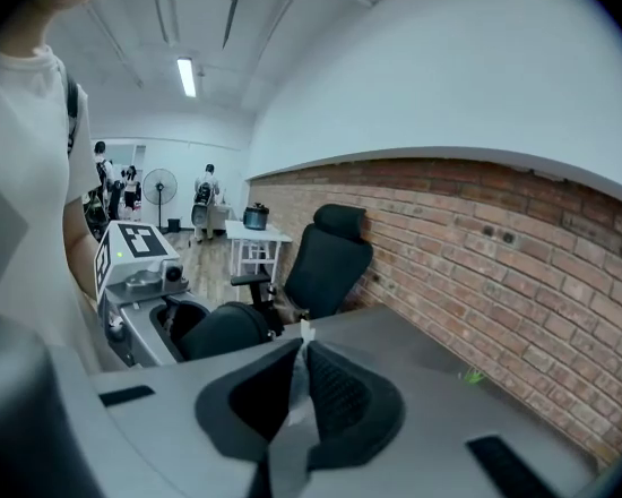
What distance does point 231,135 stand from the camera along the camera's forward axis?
346.1cm

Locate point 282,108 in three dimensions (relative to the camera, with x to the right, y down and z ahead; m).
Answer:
(-0.363, -1.818, 1.834)

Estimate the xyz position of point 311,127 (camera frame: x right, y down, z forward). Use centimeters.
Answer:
(0.7, -94.3, 116.8)

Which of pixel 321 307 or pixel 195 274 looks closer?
pixel 321 307

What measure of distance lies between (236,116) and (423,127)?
4.530 metres

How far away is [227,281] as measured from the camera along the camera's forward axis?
205.0 cm

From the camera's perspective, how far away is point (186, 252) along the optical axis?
2.568 meters

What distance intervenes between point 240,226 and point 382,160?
5.007ft

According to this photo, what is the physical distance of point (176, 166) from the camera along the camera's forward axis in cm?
314.4

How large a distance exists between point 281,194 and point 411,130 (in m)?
1.664

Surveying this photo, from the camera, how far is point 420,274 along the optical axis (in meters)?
0.626

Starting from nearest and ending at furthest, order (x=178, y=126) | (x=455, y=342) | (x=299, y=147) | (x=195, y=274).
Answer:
(x=455, y=342) < (x=299, y=147) < (x=195, y=274) < (x=178, y=126)

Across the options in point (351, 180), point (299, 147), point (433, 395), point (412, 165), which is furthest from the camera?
point (299, 147)

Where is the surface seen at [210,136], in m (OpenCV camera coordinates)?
(-2.337, -2.678, 3.272)

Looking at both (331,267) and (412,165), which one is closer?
(412,165)

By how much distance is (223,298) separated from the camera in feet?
5.578

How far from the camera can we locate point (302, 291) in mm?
977

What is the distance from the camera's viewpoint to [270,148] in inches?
81.73

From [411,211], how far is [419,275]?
0.910ft

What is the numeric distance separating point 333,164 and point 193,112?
4215 millimetres

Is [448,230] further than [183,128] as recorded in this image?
No

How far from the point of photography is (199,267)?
2219mm

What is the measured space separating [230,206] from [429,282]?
4143mm
